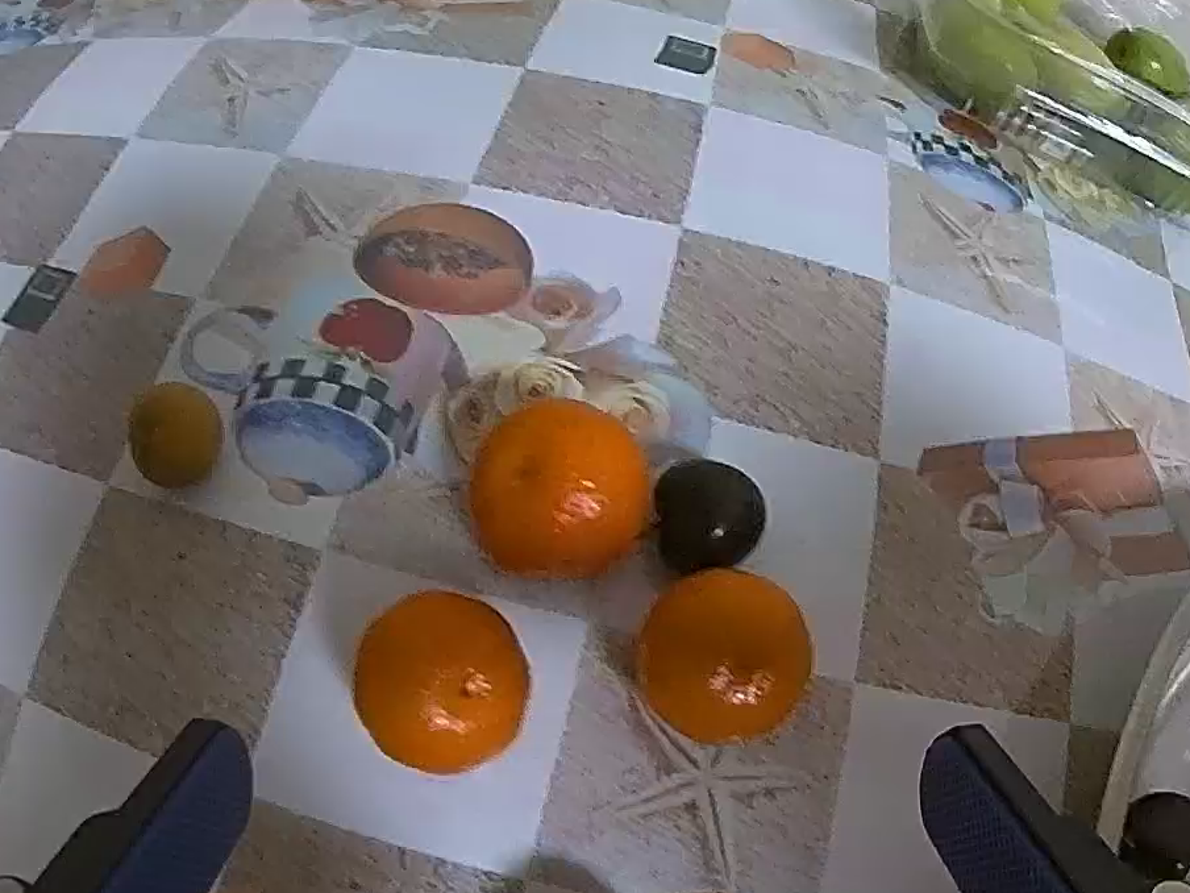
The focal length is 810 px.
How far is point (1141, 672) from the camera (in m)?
0.188
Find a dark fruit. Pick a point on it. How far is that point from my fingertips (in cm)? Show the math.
Where the fingertips would meet: at (578, 700), depth ~ 13.1 cm
Dark fruit: at (707, 509), depth ~ 18.1 cm
Forward = object depth - fingertip depth = 18.1 - 13.1 = 5.0 cm
Right of the fingertips ~ 2.9 cm
Down from the fingertips ~ -3.0 cm
Total distance = sqrt(forward**2 + right**2 + down**2) = sqrt(5.0**2 + 2.9**2 + (-3.0)**2) = 6.5 cm
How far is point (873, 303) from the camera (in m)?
0.229
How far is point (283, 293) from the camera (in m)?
0.218
